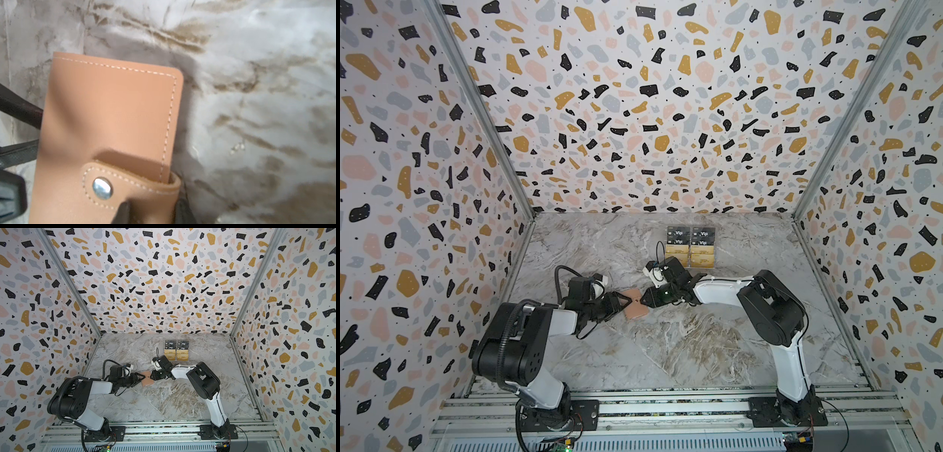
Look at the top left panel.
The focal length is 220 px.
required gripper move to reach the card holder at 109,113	left: 1.9 cm, up: 3.2 cm, forward: 2.3 cm
